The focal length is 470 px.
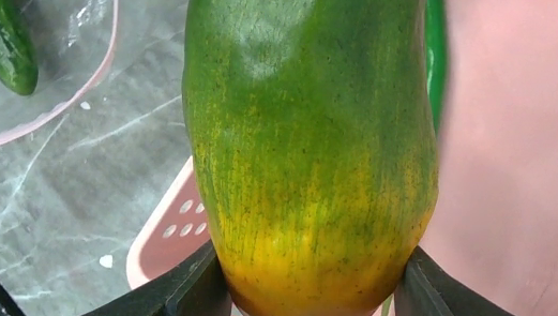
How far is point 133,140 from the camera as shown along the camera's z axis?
32.3 cm

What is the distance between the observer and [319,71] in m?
0.091

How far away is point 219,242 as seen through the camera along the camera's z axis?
11.5 cm

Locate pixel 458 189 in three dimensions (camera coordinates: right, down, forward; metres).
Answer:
(0.104, 0.018, 0.258)

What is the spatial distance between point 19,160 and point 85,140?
0.174 ft

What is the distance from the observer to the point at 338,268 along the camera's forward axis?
104 mm

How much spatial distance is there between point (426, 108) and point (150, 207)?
0.245 m

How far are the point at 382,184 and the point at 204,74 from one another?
1.74 inches

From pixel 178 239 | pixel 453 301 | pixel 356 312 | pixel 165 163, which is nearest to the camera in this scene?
pixel 453 301

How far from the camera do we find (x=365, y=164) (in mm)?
97

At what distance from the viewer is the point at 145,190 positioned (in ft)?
1.041

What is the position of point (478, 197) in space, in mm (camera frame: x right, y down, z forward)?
(114, 23, 255)

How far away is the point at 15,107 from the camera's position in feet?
1.151

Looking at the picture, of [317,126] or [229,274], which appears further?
[229,274]

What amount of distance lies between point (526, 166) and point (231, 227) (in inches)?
8.14

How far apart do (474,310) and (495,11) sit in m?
0.229

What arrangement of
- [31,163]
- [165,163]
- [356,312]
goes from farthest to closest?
[31,163]
[165,163]
[356,312]

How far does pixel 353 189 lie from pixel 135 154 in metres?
0.249

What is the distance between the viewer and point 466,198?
257mm

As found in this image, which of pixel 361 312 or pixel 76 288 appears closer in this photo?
pixel 361 312

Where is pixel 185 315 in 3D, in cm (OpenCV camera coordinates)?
(-1.9, 3.3, 9.7)

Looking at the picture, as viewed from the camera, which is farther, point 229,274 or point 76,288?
point 76,288

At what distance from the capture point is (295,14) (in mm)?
90
